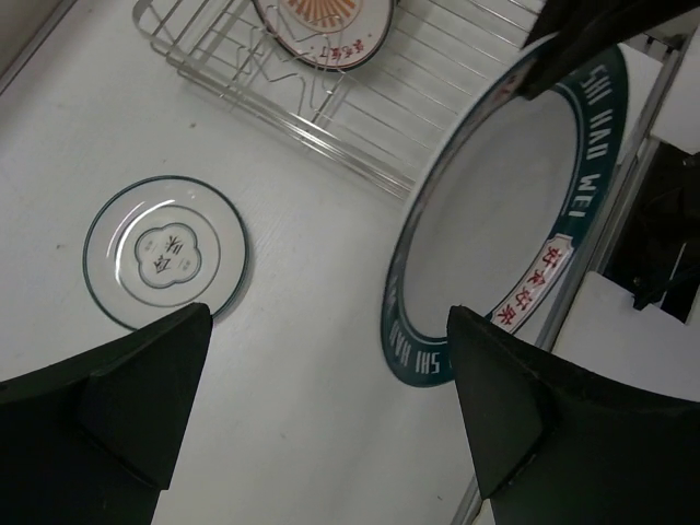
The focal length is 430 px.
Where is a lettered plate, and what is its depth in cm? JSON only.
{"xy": [166, 245], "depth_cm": 48.1}
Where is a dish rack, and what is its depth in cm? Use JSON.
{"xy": [377, 117], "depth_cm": 52.9}
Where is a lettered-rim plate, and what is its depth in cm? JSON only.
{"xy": [326, 41], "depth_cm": 49.8}
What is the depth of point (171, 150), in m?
0.508
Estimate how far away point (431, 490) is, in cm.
45.9
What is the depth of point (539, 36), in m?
0.153
